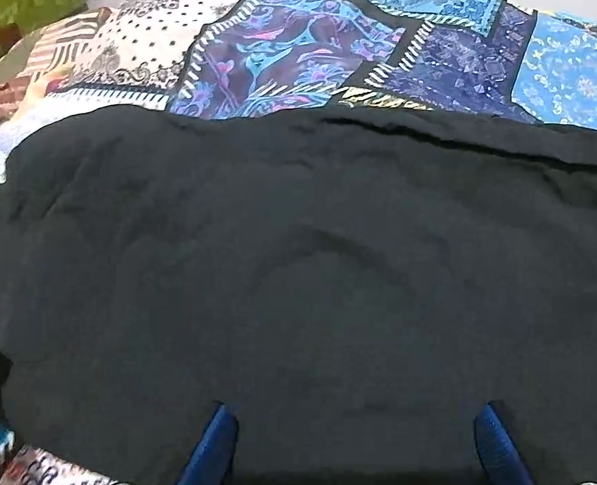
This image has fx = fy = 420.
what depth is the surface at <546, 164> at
Approximately 16.0 centimetres
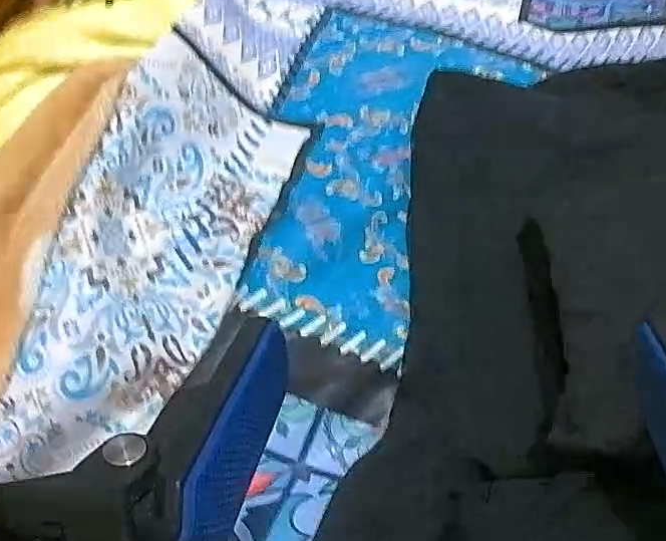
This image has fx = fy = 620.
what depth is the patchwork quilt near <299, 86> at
Approximately 38.2 centimetres
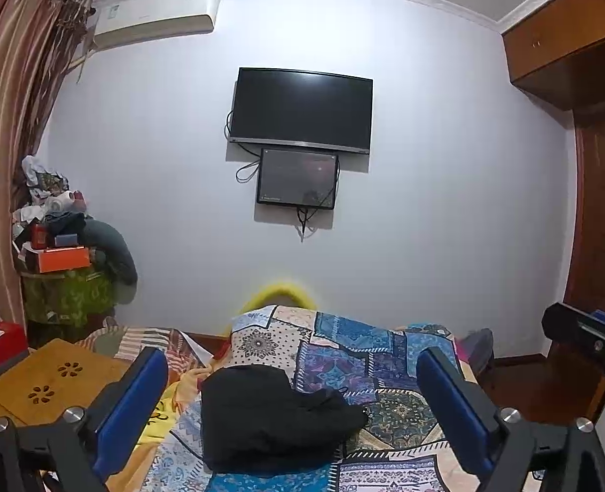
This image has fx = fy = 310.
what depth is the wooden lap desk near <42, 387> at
Approximately 50.3 centimetres
